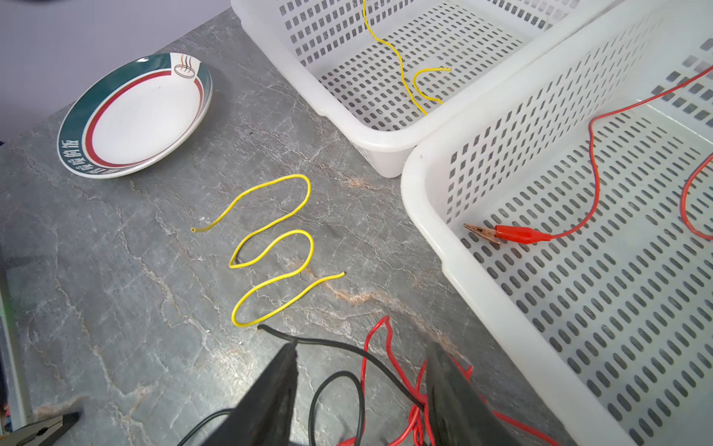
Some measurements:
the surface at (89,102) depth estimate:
345 millimetres.
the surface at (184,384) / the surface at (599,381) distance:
323 millimetres.
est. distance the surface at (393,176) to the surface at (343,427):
203 millimetres.
